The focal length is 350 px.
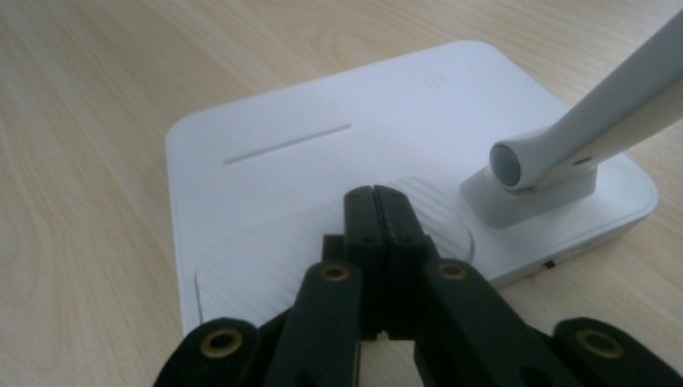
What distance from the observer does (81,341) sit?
12.0cm

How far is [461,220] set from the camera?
0.110 metres

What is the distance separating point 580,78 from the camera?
191mm

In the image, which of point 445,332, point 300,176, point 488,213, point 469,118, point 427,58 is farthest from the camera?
point 427,58

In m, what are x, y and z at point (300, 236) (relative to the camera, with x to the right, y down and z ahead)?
(-0.012, 0.013, 0.108)

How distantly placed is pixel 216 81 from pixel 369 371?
0.550 feet

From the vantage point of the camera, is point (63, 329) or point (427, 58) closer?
point (63, 329)

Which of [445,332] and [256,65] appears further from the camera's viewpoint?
[256,65]

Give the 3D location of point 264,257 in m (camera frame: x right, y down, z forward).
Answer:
(-0.022, 0.019, 0.102)

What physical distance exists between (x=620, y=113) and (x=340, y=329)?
64 mm

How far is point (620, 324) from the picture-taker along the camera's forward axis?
0.118m

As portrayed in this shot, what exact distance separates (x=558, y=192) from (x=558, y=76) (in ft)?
0.361

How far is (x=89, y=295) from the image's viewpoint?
12.9cm

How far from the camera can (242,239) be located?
0.109m

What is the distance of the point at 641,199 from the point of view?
0.373 ft

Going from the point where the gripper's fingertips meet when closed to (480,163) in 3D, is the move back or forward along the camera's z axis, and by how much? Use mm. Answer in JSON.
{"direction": "forward", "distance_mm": 19}

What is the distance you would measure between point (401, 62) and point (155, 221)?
5.62 inches

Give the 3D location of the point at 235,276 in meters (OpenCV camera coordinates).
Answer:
(-0.029, 0.023, 0.098)

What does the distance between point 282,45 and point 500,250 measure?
0.174 meters

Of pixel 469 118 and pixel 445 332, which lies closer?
pixel 445 332

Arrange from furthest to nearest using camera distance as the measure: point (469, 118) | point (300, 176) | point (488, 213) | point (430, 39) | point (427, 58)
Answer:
point (430, 39) > point (427, 58) > point (469, 118) > point (300, 176) > point (488, 213)

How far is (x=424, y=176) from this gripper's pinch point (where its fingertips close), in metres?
0.031

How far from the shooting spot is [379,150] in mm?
144

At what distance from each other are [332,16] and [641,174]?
19.2cm

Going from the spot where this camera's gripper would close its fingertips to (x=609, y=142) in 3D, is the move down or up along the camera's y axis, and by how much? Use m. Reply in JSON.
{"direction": "up", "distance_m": 0.018}

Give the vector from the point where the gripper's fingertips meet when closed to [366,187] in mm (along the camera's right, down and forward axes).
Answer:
(-1, -8, 1)

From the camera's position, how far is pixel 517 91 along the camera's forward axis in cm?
16.9
